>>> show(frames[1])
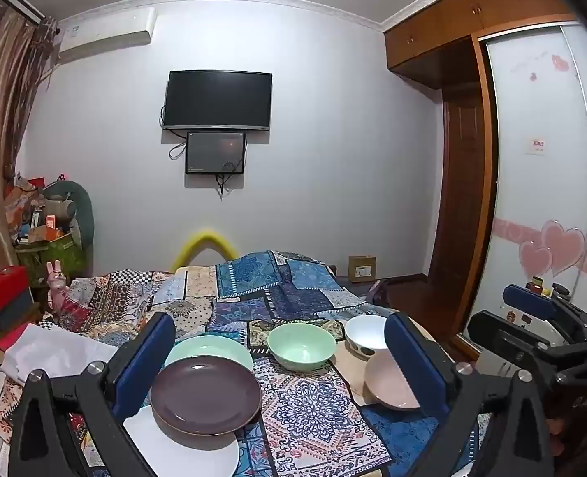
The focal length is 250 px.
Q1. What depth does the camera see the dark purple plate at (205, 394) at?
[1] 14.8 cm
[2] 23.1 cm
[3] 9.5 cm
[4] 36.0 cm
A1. [4] 36.0 cm

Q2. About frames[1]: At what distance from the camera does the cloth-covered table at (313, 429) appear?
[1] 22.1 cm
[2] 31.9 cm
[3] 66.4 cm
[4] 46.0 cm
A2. [2] 31.9 cm

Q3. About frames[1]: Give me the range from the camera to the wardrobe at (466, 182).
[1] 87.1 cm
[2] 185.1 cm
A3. [2] 185.1 cm

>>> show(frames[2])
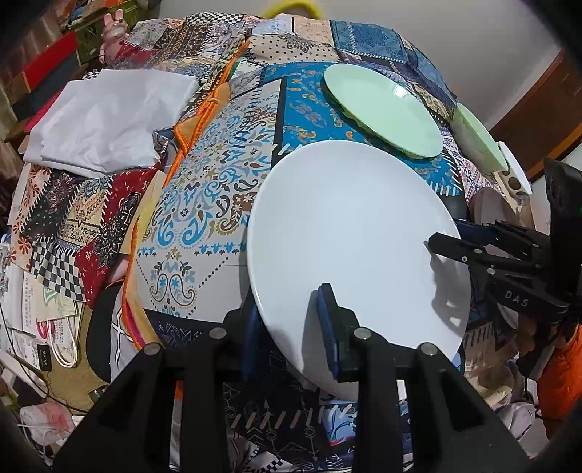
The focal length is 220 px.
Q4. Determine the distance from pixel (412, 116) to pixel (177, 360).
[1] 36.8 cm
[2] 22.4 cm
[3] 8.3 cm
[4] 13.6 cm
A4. [1] 36.8 cm

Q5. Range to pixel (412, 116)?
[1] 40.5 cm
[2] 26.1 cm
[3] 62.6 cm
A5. [2] 26.1 cm

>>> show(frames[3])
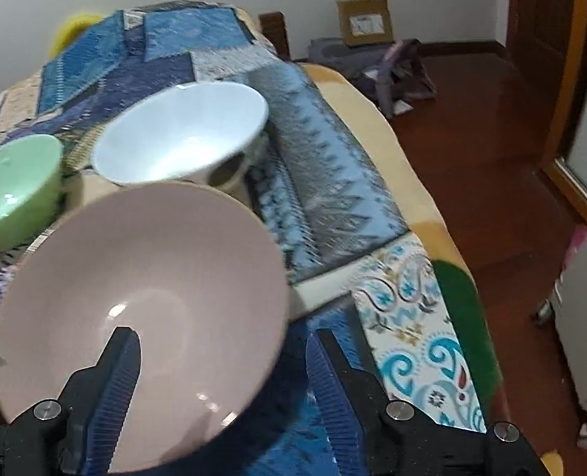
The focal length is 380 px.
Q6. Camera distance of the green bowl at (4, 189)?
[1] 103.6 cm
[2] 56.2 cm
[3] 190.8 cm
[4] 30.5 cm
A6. [4] 30.5 cm

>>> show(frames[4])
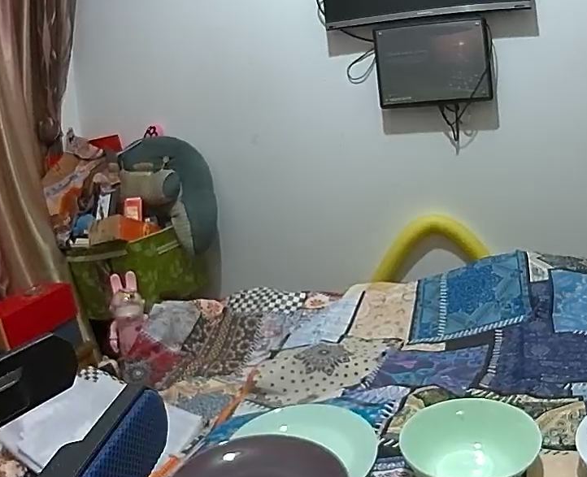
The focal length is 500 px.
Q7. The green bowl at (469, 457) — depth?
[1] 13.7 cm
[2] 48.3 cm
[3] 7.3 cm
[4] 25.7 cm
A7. [2] 48.3 cm

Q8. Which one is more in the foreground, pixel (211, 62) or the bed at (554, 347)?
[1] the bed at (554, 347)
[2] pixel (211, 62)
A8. [1] the bed at (554, 347)

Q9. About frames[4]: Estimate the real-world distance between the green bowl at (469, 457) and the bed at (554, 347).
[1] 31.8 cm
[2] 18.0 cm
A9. [1] 31.8 cm

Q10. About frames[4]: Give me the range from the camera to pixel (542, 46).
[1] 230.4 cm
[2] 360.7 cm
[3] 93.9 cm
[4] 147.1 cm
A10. [4] 147.1 cm

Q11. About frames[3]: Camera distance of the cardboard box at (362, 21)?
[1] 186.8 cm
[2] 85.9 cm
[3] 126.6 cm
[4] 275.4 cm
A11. [3] 126.6 cm

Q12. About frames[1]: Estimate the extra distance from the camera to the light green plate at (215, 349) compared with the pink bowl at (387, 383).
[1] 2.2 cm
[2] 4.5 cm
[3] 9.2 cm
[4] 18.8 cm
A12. [3] 9.2 cm

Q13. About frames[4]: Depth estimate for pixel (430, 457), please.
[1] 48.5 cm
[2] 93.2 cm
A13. [1] 48.5 cm

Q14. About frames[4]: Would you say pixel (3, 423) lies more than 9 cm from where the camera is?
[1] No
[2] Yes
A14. [2] Yes

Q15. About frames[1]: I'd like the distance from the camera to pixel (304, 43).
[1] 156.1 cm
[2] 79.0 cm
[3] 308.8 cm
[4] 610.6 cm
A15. [1] 156.1 cm

